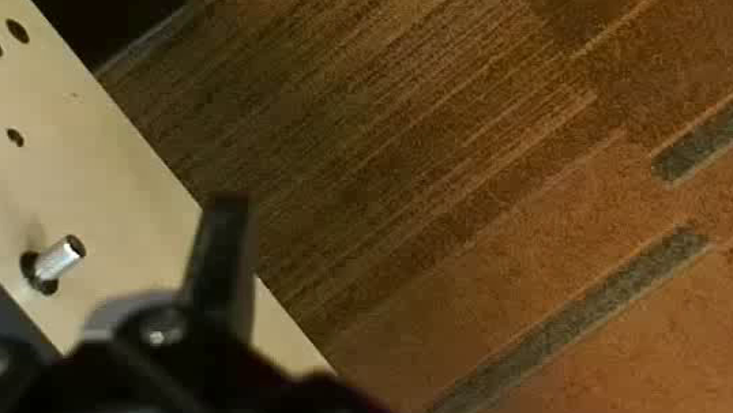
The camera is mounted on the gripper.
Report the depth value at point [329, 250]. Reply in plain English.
The distance between the camera and point [329, 250] comes out to 139 cm.
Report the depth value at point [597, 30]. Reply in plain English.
The distance between the camera and point [597, 30] comes out to 127 cm.
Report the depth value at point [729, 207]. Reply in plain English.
The distance between the camera and point [729, 207] comes out to 134 cm.
